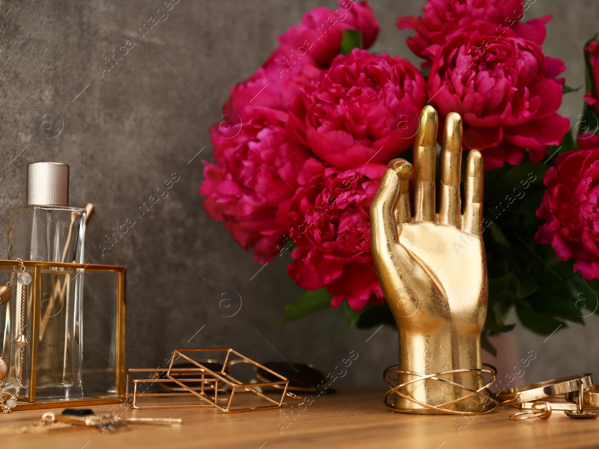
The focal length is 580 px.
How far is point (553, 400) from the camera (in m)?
0.52
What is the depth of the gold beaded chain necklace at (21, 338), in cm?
48.7
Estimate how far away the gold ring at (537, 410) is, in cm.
47.8
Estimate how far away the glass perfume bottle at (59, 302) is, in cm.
52.9
